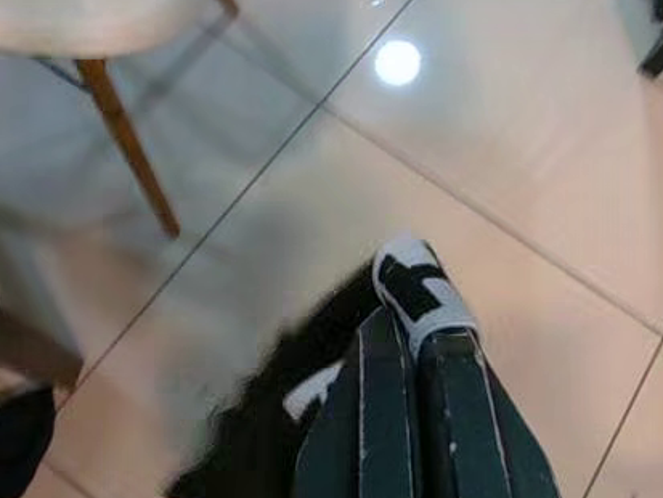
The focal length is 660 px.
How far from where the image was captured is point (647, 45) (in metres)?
1.035

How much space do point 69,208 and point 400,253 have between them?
83.4 centimetres

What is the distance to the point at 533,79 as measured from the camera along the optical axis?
0.985 metres

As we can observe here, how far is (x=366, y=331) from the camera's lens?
9.5 centimetres

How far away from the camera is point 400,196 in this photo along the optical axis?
893 millimetres

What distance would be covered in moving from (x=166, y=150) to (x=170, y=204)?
3.16 inches

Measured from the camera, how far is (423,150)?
3.022ft

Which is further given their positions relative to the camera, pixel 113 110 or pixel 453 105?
pixel 453 105

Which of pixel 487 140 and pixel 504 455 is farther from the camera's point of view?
pixel 487 140

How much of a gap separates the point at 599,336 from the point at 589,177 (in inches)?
9.27

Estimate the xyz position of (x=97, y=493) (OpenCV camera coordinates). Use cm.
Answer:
(-26.3, 27.5, 75.2)

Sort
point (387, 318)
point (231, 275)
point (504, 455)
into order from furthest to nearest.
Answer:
point (231, 275)
point (387, 318)
point (504, 455)

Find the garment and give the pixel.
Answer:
(281, 449)

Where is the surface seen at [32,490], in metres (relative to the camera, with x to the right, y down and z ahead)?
(-0.331, 0.268, 0.746)

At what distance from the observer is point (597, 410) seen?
0.824 m

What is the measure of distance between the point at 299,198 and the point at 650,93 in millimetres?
586

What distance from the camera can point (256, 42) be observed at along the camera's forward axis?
3.129 ft

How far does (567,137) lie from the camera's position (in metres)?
0.954
